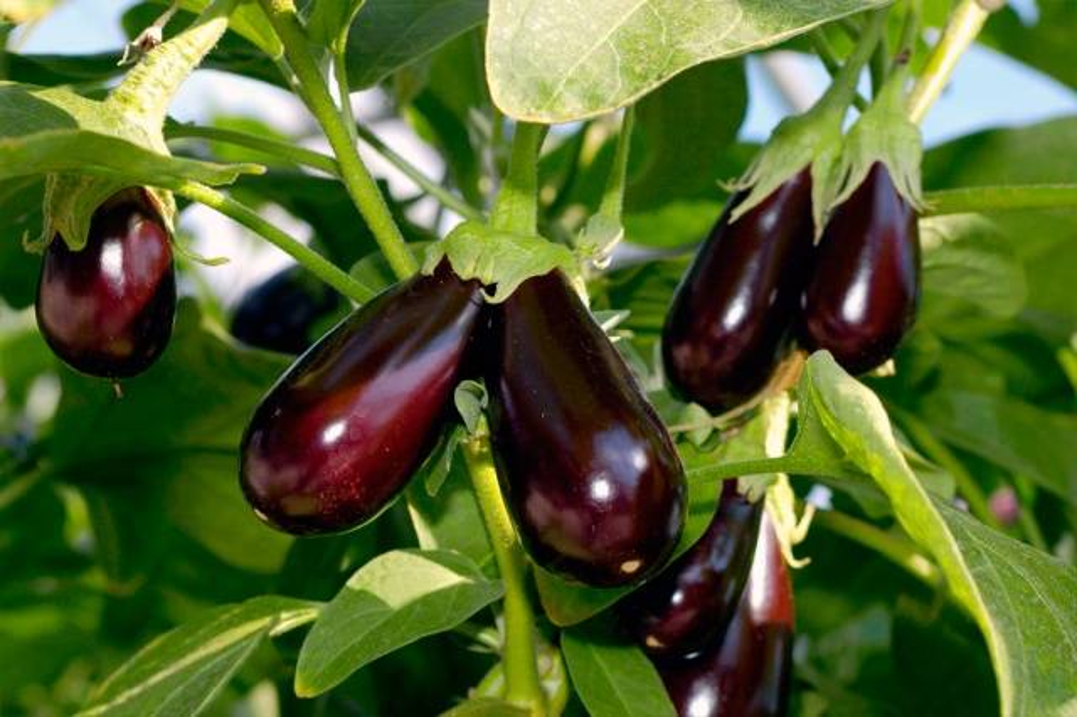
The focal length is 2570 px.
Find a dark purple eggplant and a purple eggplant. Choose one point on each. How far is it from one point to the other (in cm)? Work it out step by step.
Dark purple eggplant: at (578, 443), depth ≈ 102.0 cm
Purple eggplant: at (359, 408), depth ≈ 103.7 cm
Offset across the image ≈ 8.9 cm
Depth offset = 103.7 - 102.0 = 1.7 cm
Distance = √(offset across the image² + depth offset²) = √(8.9² + 1.7²) = 9.1 cm
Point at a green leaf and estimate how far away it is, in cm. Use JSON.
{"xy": [389, 613], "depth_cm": 112.0}
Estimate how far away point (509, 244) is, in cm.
108.9
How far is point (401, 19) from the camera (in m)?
1.312
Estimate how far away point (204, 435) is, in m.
1.603
